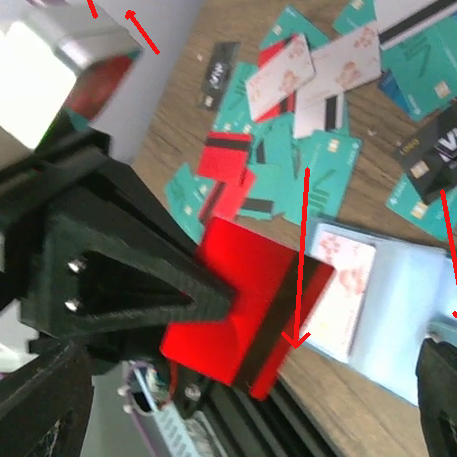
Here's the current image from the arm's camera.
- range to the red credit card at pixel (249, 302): 18.2 cm
